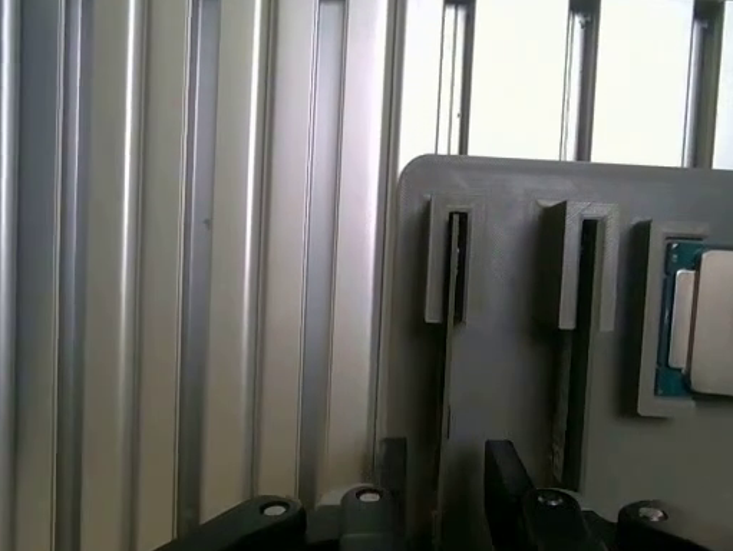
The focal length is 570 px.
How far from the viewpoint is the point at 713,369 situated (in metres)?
0.156

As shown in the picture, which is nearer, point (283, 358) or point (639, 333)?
point (639, 333)

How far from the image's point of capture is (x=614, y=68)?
7.05 inches

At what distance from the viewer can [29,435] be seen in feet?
0.623

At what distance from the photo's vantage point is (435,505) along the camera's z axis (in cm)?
17.3

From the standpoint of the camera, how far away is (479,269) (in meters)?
0.174

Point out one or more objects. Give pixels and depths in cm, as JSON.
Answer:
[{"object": "grey holder", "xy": [501, 379], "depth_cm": 17.4}]

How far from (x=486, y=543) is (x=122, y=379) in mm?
130

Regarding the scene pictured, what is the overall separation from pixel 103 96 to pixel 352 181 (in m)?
0.085

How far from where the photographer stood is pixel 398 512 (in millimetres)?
102

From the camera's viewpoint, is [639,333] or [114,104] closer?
[639,333]

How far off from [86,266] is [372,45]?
11.8cm

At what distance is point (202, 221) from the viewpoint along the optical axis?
0.621 feet

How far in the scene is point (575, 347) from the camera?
15.6 cm

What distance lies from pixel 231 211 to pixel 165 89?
0.147 feet

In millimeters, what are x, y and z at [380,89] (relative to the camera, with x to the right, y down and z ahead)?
(5, -60, 184)

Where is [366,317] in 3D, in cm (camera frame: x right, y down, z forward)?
(0.0, 1.4, 18.4)
